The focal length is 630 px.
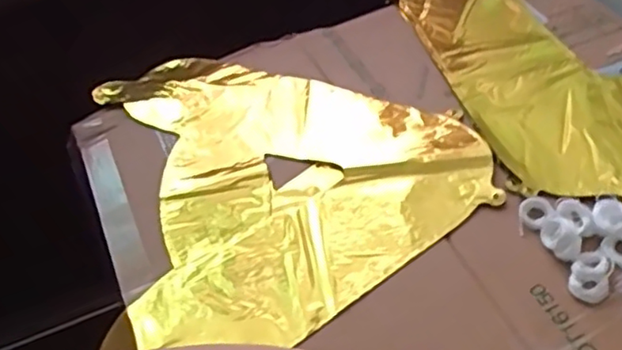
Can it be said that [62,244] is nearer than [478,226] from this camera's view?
No

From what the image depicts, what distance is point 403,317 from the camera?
1.506ft

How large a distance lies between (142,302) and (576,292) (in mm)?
331

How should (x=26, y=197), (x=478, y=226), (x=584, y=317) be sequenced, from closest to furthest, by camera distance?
(x=584, y=317) < (x=478, y=226) < (x=26, y=197)

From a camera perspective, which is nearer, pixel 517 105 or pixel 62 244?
pixel 517 105

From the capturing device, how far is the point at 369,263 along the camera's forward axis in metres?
0.496

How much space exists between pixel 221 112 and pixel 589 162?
348mm

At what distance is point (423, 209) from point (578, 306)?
140mm

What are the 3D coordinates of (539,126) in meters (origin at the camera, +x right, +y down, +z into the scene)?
(0.208, -0.044, 0.565)

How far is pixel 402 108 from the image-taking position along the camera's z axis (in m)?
0.597

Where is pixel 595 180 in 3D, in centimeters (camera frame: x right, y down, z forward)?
(23.8, 0.4, 51.8)

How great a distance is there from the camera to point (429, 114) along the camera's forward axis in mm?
592

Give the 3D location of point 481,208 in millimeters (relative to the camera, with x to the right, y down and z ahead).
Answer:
(141, 28, 515)

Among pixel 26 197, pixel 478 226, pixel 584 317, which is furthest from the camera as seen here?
pixel 26 197

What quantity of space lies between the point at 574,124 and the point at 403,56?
188 millimetres

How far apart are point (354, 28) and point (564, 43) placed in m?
0.228

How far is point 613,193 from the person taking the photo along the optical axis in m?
0.507

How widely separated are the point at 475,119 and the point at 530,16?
17.8 centimetres

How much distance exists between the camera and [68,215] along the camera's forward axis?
2.136ft

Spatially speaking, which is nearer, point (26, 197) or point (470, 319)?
point (470, 319)

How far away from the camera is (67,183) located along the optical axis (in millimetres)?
646

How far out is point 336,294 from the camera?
0.480 metres

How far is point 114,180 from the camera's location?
614 millimetres
